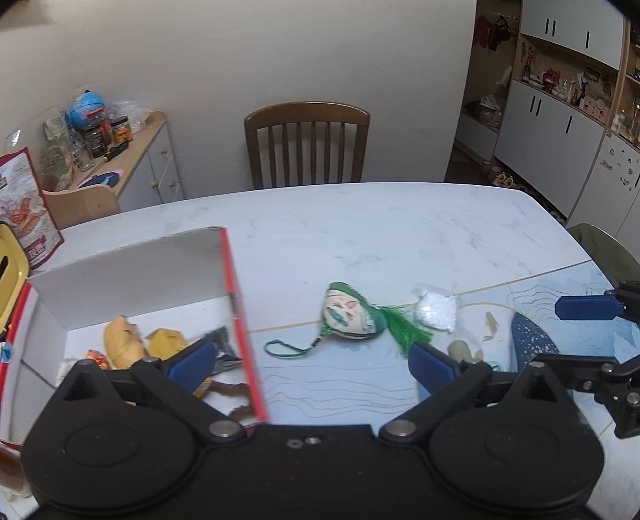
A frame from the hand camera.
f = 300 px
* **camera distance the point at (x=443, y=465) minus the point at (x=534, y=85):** -151.6 centimeters
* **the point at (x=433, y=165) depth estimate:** 132.1 centimeters
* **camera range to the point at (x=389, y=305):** 36.0 centimeters
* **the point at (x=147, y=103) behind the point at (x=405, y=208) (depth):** 31.4 centimeters
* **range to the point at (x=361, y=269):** 41.2 centimeters
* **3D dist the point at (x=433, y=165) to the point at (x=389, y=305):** 122.4 centimeters
